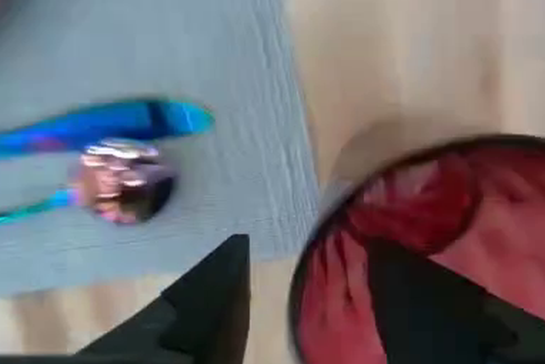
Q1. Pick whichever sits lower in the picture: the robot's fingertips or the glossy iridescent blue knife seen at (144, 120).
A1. the robot's fingertips

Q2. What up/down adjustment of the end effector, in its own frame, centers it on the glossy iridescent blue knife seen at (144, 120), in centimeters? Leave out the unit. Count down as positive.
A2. -0.2

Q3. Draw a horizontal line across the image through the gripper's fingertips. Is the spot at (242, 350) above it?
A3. no

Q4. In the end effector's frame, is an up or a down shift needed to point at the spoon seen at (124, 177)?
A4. down

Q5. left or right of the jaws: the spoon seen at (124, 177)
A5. left

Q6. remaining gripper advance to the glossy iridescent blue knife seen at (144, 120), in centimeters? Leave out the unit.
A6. 13.0

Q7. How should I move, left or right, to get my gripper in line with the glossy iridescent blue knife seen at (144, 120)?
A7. left

